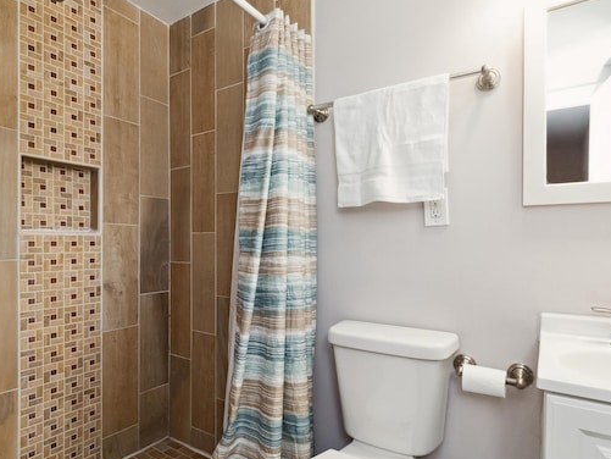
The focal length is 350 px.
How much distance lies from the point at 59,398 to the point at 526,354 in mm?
1855

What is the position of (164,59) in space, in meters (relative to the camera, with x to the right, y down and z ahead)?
(-0.79, -0.95, 2.01)

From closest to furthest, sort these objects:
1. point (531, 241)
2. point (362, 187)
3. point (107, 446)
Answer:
point (531, 241)
point (362, 187)
point (107, 446)

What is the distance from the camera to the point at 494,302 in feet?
3.68

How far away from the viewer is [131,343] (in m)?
1.80

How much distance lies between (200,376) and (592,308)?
1.70 m

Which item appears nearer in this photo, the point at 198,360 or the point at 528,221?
the point at 528,221

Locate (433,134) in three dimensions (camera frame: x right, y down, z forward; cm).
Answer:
(44, -32, 119)

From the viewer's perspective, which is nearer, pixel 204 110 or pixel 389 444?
pixel 389 444

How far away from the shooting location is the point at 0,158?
1.39m

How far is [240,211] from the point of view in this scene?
1.41 m

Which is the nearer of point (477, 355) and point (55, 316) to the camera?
point (477, 355)

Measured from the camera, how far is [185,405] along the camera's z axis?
1.88 meters

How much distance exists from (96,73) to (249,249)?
1169mm

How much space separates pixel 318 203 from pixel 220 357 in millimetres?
933

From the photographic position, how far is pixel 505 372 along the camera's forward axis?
105cm

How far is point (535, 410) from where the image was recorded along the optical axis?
105cm

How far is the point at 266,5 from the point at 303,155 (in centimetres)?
80

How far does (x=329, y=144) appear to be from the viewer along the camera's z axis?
1.48 m

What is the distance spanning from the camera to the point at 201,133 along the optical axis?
1885 millimetres

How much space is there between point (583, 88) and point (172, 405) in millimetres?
2287

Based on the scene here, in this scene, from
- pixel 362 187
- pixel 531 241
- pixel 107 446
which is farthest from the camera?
pixel 107 446

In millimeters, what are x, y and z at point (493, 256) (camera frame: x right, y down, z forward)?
(621, 91, 1130)
